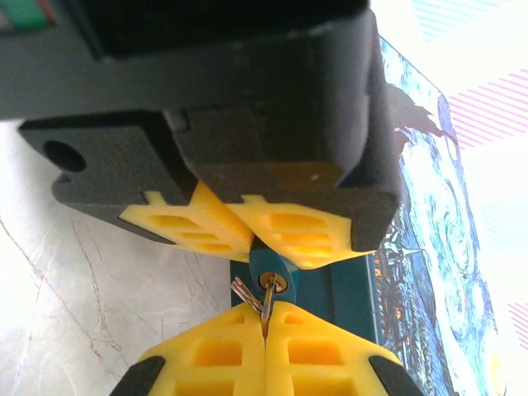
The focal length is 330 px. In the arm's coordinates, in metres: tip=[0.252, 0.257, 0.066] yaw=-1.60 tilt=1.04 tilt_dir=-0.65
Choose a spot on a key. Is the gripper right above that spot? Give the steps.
Key: pixel (267, 299)
Where the gripper would land: (168, 316)
Offset right in the picture: about -0.007 m (as if seen from straight overhead; perspective puts the point's pixel right of the landing spot)
Offset up in the picture: about 0.005 m
Picture right, in the arm's axes = (cos(yaw), sin(yaw)) = (cos(-1.60), sin(-1.60)) = (-0.029, -1.000)
Picture up, in the arm's axes = (-sin(yaw), cos(yaw)) = (1.000, -0.029)
Move = offset right * picture right + offset up * picture up = -0.007 * (-0.029, -1.000) + 0.005 * (1.000, -0.029) = (0.005, 0.007) m
Target = tip + move = (0.252, 0.257) + (0.005, 0.007) = (0.257, 0.264) m
Distance to move = sqrt(0.005^2 + 0.007^2) = 0.009 m
Lined up (within 0.02 m)? 0.009 < 0.02, so yes
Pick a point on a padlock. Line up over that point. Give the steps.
Padlock: pixel (266, 267)
Where the gripper would land: (168, 316)
Offset right in the picture: about -0.007 m (as if seen from straight overhead; perspective puts the point's pixel right of the landing spot)
Offset up in the picture: about 0.014 m
Picture right, in the arm's axes = (cos(yaw), sin(yaw)) = (cos(-1.60), sin(-1.60)) = (-0.029, -1.000)
Picture up, in the arm's axes = (-sin(yaw), cos(yaw)) = (1.000, -0.029)
Move = offset right * picture right + offset up * picture up = -0.007 * (-0.029, -1.000) + 0.014 * (1.000, -0.029) = (0.014, 0.007) m
Target = tip + move = (0.252, 0.257) + (0.014, 0.007) = (0.266, 0.264) m
Distance to move = sqrt(0.014^2 + 0.007^2) = 0.016 m
Lined up already (within 0.02 m)? 0.016 < 0.02, so yes
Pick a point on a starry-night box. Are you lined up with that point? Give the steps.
Starry-night box: pixel (421, 247)
Where the gripper would land: (168, 316)
Offset right in the picture: about 0.067 m
Offset up in the picture: about 0.026 m
Picture right, in the arm's axes = (cos(yaw), sin(yaw)) = (cos(-1.60), sin(-1.60)) = (-0.029, -1.000)
Picture up, in the arm's axes = (-sin(yaw), cos(yaw)) = (1.000, -0.029)
Move = offset right * picture right + offset up * picture up = 0.067 * (-0.029, -1.000) + 0.026 * (1.000, -0.029) = (0.024, -0.068) m
Target = tip + move = (0.252, 0.257) + (0.024, -0.068) = (0.276, 0.189) m
Distance to move = sqrt(0.024^2 + (-0.068)^2) = 0.072 m
Lined up (within 0.02 m)? 0.072 >= 0.02, so no
